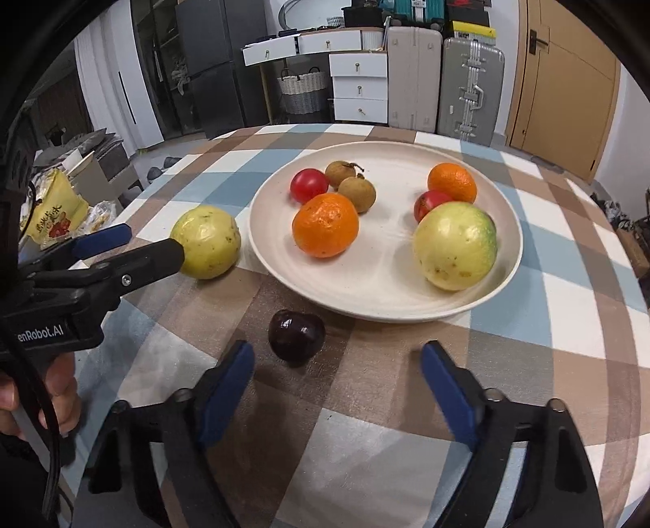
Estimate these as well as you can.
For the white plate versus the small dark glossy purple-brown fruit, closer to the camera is the small dark glossy purple-brown fruit.
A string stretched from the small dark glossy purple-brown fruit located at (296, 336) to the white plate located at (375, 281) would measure 6 cm.
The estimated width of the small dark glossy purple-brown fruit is 3 cm.
